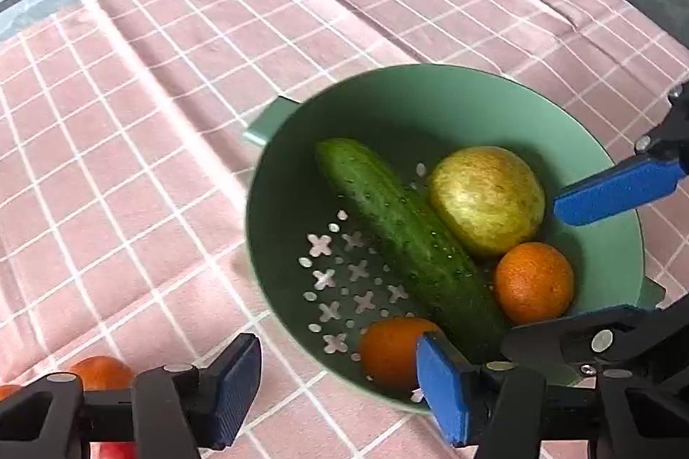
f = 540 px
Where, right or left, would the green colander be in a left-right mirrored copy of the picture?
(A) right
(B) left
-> B
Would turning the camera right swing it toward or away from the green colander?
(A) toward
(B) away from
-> A
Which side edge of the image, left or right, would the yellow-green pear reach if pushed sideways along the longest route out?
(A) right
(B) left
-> B
